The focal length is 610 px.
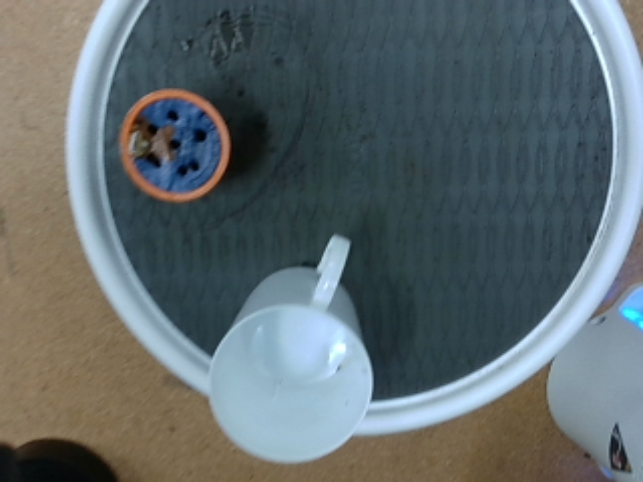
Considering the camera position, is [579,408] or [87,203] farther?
[579,408]

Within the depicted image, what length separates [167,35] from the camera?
316mm

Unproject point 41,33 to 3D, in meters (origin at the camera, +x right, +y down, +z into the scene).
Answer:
(-0.227, -0.162, 0.483)

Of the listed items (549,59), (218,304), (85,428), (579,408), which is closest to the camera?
(549,59)

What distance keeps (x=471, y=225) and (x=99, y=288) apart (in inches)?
13.53

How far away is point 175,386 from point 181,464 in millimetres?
79

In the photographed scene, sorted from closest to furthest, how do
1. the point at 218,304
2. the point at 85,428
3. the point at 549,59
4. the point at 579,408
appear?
the point at 549,59, the point at 218,304, the point at 579,408, the point at 85,428

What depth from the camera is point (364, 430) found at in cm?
35.4

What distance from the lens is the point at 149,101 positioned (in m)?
0.28

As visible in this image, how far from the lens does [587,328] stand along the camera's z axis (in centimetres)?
53.8

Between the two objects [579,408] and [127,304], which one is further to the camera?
[579,408]

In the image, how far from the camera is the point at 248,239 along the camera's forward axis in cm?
34.2

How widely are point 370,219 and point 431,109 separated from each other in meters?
0.07

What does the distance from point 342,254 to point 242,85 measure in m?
0.11

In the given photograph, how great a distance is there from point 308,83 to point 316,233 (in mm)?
81

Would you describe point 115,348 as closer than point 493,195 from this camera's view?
No

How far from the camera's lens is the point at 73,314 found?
1.772 ft

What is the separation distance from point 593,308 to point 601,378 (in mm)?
189

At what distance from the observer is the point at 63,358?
550mm

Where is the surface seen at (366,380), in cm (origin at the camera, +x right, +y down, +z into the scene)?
(1.6, 6.3, 27.6)

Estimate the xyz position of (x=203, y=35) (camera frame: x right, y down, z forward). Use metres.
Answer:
(-0.066, -0.105, 0.316)

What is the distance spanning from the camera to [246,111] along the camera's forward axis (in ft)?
1.07

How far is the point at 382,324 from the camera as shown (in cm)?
35.2
